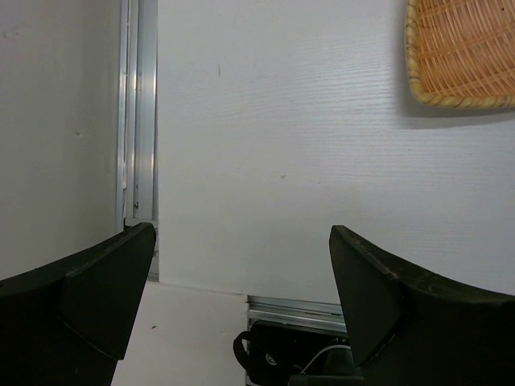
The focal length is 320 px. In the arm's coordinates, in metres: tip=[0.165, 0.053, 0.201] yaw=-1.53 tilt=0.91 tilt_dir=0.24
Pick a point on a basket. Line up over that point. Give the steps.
Basket: pixel (463, 56)
Spot straight below the gripper: (293, 211)
Gap right in the image ~ 0.152 m
Gap up in the image ~ 0.137 m
Image right, in the arm's axes = (cos(yaw), sin(yaw)) = (cos(-1.53), sin(-1.53)) = (0.041, -0.999)
Image up, in the arm's axes = (-sin(yaw), cos(yaw)) = (0.999, 0.041)
Move = gap right * image right + gap up * image up = 0.152 * (0.041, -0.999) + 0.137 * (0.999, 0.041) = (0.143, -0.146) m
Target = tip + move = (0.165, 0.053) + (0.143, -0.146) = (0.308, -0.093) m
Distance to move = sqrt(0.143**2 + (-0.146)**2) = 0.204 m
Already lined up (within 0.02 m)? 0.204 >= 0.02, so no
